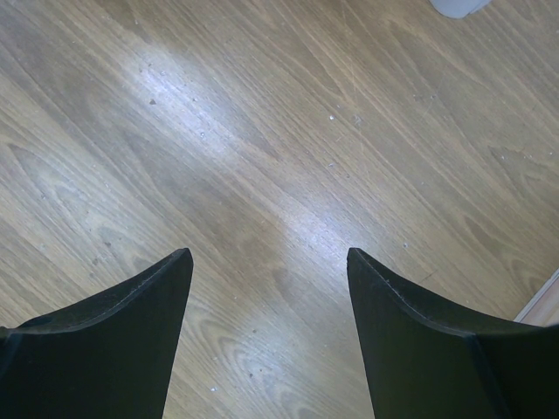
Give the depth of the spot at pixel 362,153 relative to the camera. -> 27.9 centimeters
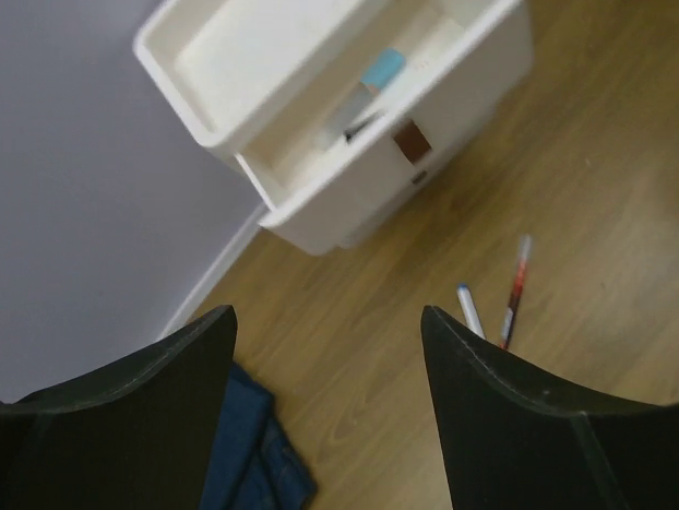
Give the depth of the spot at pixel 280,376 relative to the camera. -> 55.9 centimeters
